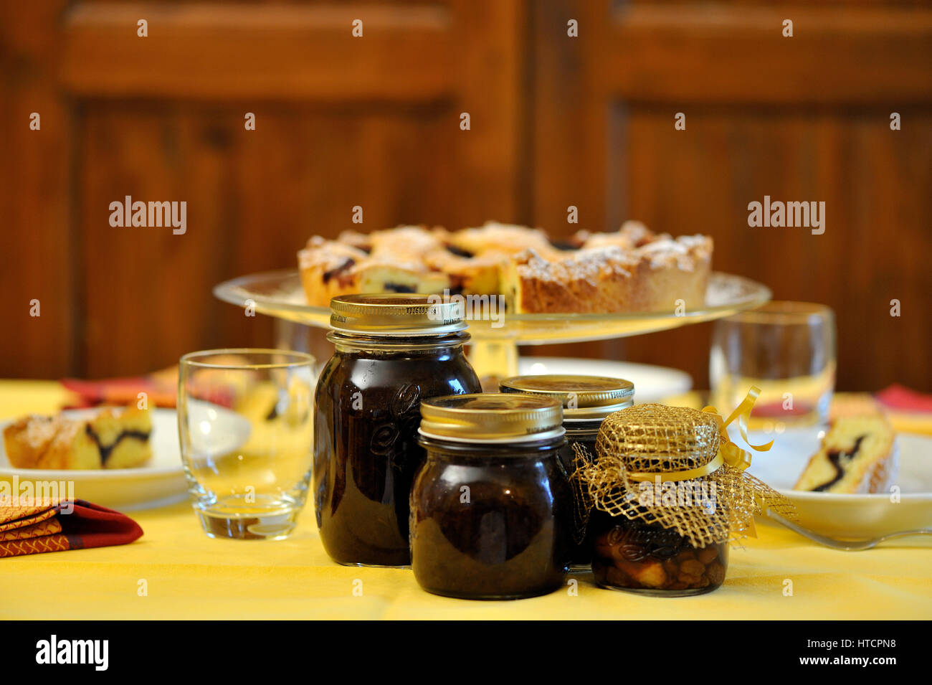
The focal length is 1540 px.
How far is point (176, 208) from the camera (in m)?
1.733
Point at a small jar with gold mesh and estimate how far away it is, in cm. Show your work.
Location: (667, 500)
Endpoints: (649, 593), (684, 408)
Size in the image = √((684 − 649)² + (593 − 408)²) = 188 px
Physical size ≈ 8.8 cm
Depth = focal length × physical size ÷ size in the image = 1540 × 8.8 ÷ 188 = 72.1 cm
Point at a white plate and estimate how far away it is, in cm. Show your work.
Location: (626, 370)
Endpoints: (518, 361), (692, 385)
Size in the image = √((692 − 518)² + (385 − 361)²) = 176 px
Physical size ≈ 14.4 cm
Depth = focal length × physical size ÷ size in the image = 1540 × 14.4 ÷ 176 = 126.0 cm
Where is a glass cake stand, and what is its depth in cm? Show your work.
Location: (508, 326)
Endpoints: (214, 292), (761, 303)
Size in the image = √((761 − 214)² + (303 − 292)²) = 547 px
Physical size ≈ 32.0 cm
Depth = focal length × physical size ÷ size in the image = 1540 × 32.0 ÷ 547 = 90.1 cm
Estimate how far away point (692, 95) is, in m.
1.670
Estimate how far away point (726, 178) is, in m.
1.703
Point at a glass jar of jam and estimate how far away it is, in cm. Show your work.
Location: (379, 417)
Endpoints: (348, 564), (407, 295)
Size in the image = √((407 − 348)² + (564 − 295)²) = 275 px
Physical size ≈ 13.3 cm
Depth = focal length × physical size ÷ size in the image = 1540 × 13.3 ÷ 275 = 74.5 cm
